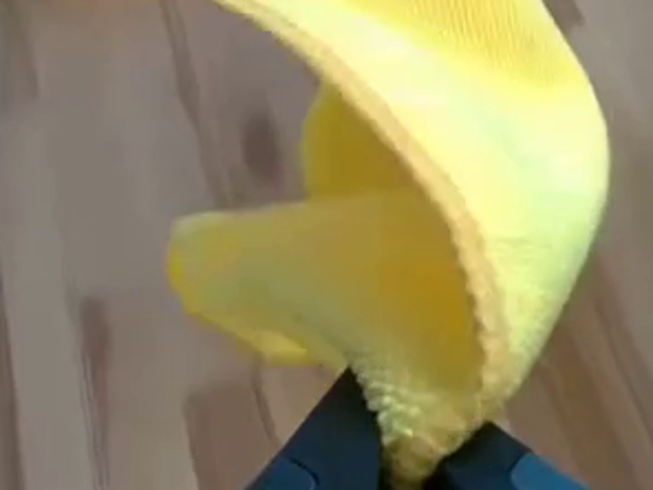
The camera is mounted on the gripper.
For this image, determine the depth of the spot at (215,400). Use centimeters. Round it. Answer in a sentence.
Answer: Relative to the camera, the spot at (215,400) sits at a depth of 31 centimeters.
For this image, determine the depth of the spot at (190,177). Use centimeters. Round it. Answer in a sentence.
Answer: Relative to the camera, the spot at (190,177) sits at a depth of 36 centimeters.
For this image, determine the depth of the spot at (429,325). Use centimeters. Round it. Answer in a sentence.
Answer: Relative to the camera, the spot at (429,325) sits at a depth of 9 centimeters.
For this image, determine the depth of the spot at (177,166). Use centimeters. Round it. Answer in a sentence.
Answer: Relative to the camera, the spot at (177,166) sits at a depth of 36 centimeters.
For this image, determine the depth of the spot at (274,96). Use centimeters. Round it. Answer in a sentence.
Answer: Relative to the camera, the spot at (274,96) sits at a depth of 35 centimeters.
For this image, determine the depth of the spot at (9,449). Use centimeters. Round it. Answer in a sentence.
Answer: Relative to the camera, the spot at (9,449) sits at a depth of 34 centimeters.
